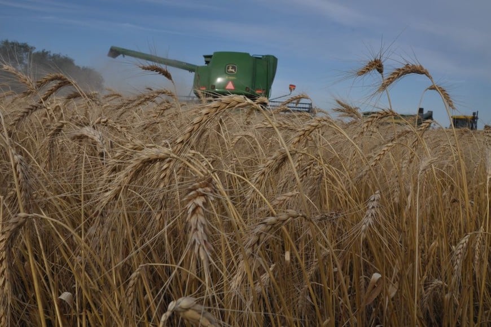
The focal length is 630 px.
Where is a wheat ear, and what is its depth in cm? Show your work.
Location: (199, 222)
Edge pixels: (198, 182), (207, 280)
Span in pixels = sqrt((207 - 198)^2 + (280 - 182)^2) = 98 px
Real span: about 9.5 cm
Distance from the camera = focal length * real span / span in pixels = 630 * 9.5 / 98 = 61.1 cm
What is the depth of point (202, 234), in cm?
60.0
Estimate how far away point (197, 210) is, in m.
0.614
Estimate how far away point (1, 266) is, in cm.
68.4
